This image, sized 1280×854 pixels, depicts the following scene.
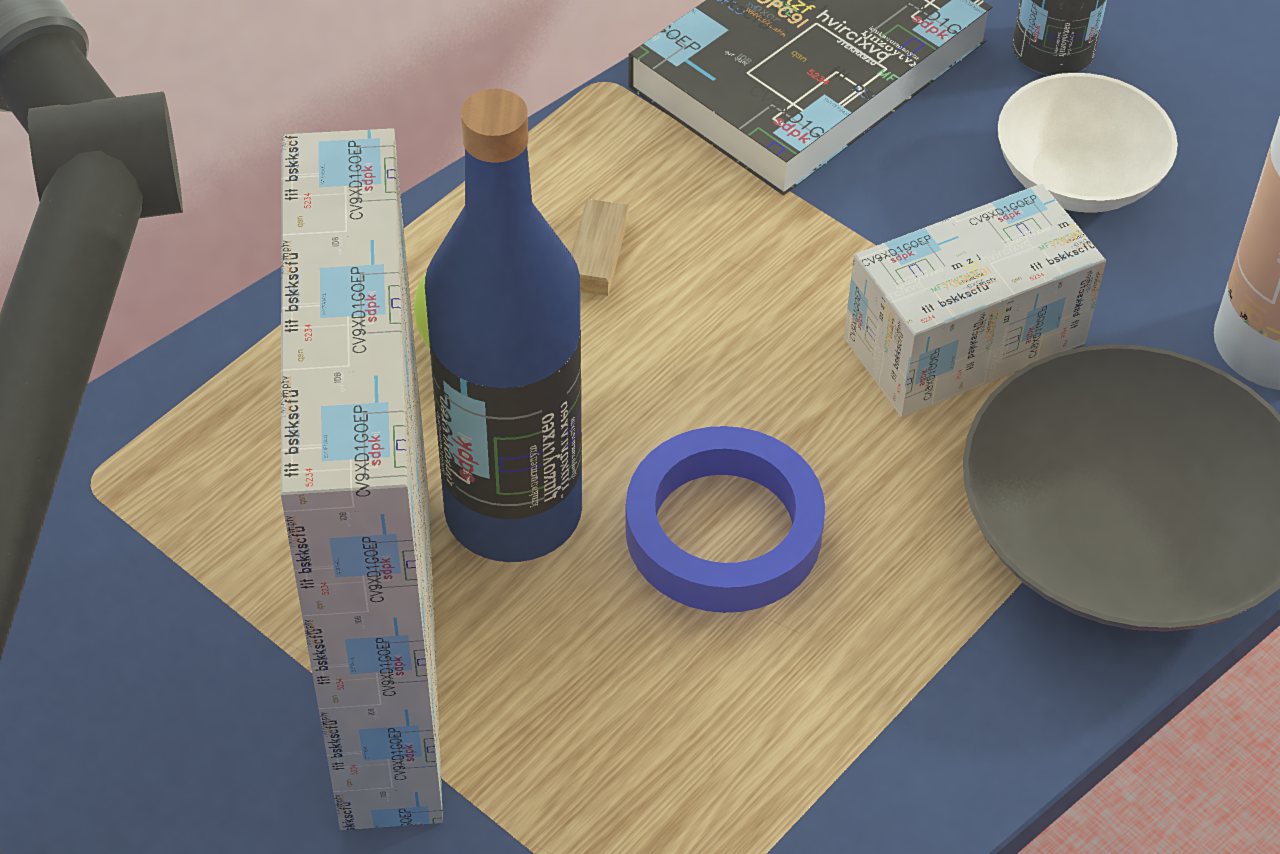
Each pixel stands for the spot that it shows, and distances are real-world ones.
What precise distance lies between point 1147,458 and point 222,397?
52.2 cm

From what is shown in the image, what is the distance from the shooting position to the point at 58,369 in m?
1.041

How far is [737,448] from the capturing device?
1312 millimetres

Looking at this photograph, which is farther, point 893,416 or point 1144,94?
point 1144,94

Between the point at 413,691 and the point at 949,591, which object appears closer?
the point at 413,691

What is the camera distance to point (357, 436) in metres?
0.987

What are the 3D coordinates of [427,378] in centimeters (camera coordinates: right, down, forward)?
(-12.2, -2.8, 137.1)

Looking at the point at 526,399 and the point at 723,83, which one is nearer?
the point at 526,399

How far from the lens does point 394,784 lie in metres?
1.160

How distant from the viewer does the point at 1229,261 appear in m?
1.435

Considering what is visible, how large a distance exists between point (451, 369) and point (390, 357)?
166 millimetres

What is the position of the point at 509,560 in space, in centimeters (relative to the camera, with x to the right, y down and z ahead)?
(-7.0, 7.2, 129.2)

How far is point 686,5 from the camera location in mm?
2087

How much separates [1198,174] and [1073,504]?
0.278 metres

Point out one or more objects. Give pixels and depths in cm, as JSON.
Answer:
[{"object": "bottle", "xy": [505, 351], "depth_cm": 115.3}]

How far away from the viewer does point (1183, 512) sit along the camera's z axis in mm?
1314

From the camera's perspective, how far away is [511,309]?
1139 mm

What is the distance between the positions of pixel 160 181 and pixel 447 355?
0.160 meters
